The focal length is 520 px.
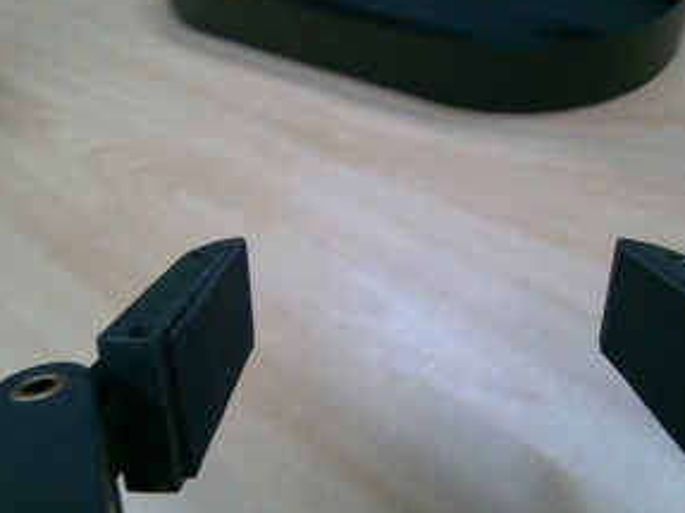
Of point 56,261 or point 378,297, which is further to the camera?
point 56,261

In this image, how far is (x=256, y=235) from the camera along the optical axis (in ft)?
0.594

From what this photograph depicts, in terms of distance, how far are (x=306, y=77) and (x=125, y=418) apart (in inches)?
7.88

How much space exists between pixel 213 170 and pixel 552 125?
5.24 inches

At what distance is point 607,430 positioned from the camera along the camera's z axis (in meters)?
0.119

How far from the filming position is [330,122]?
216 millimetres

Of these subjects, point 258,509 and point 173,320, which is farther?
point 258,509

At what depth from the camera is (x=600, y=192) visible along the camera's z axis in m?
0.168

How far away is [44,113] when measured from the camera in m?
0.258

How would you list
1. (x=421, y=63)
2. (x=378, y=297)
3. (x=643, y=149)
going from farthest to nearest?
(x=421, y=63), (x=643, y=149), (x=378, y=297)

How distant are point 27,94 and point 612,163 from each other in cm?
27.6

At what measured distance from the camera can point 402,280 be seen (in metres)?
0.158

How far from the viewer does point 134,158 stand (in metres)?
0.221

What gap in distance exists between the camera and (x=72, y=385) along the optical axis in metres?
0.067

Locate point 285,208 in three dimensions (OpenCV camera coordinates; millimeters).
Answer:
(-20, -17, 188)

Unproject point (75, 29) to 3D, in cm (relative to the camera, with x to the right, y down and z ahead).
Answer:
(-15.6, -13.3, 31.6)

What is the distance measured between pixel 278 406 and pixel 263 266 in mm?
50

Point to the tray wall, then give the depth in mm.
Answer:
(454,48), 188 mm
